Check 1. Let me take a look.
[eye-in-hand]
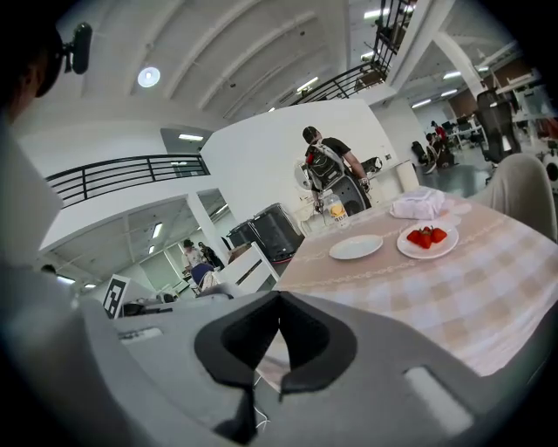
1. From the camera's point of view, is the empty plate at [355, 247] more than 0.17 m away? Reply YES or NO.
YES
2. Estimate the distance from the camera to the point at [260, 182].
2.73 m
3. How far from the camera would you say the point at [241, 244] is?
2.67 m
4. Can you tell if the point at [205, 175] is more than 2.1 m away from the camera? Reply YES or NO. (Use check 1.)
YES
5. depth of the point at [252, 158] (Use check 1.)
2.65 m
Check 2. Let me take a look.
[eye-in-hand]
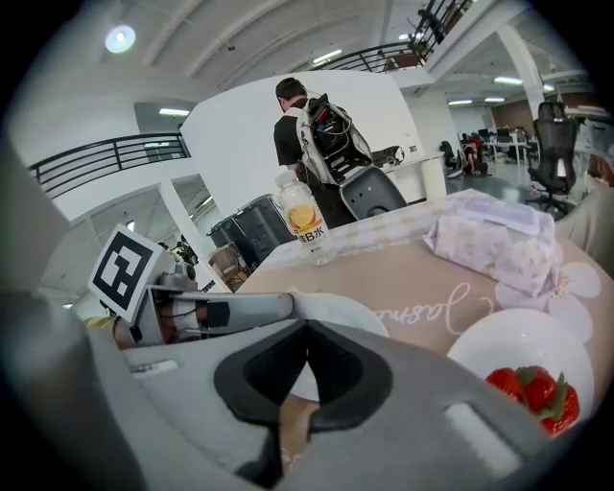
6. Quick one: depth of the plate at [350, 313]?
0.15 m
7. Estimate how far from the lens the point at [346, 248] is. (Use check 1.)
0.40 m
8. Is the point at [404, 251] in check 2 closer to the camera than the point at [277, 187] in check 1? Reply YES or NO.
YES
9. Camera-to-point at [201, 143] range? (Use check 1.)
4.47 m
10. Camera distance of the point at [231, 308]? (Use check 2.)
0.10 m
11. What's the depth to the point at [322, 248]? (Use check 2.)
0.28 m
